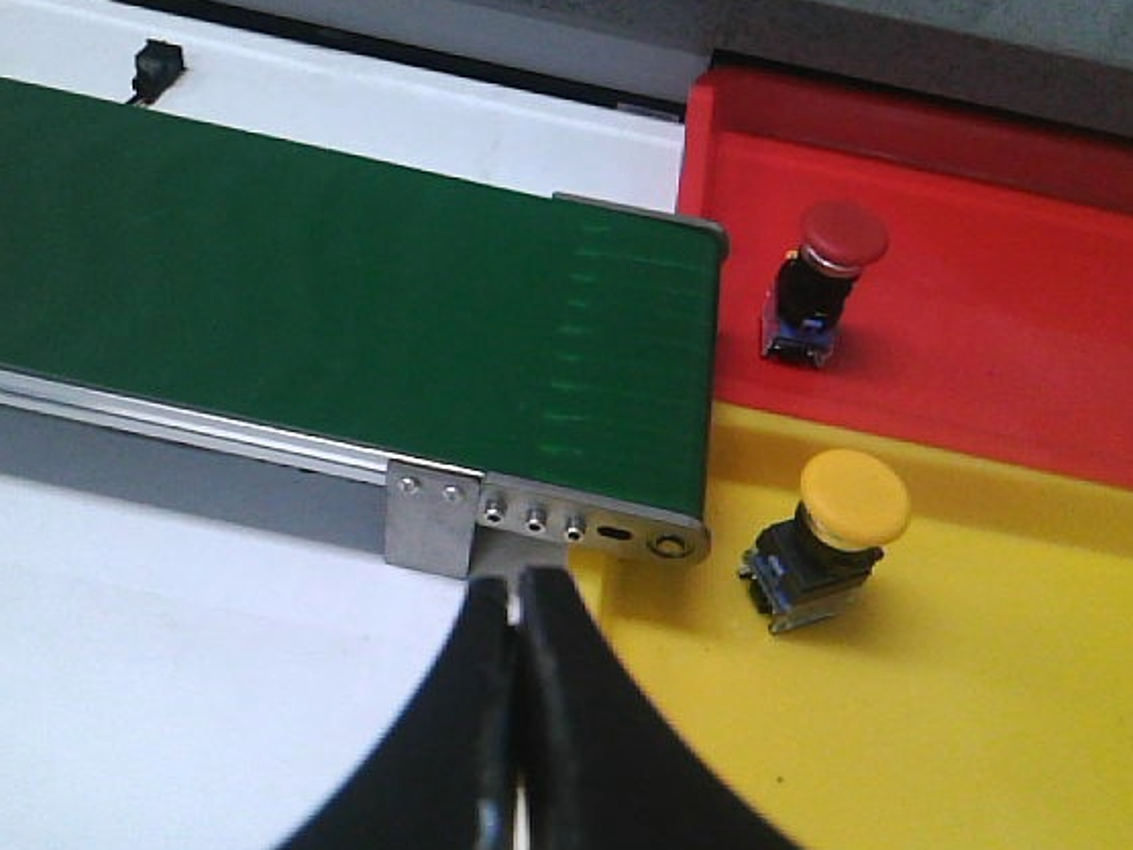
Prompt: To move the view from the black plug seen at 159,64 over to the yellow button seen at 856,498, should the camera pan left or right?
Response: right

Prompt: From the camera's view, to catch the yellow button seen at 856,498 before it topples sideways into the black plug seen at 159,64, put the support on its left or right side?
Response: left

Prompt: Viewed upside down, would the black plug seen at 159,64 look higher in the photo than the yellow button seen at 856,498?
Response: no

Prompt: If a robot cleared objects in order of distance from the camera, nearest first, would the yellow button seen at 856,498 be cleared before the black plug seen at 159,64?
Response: yes

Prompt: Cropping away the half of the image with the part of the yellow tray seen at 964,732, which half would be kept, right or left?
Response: left

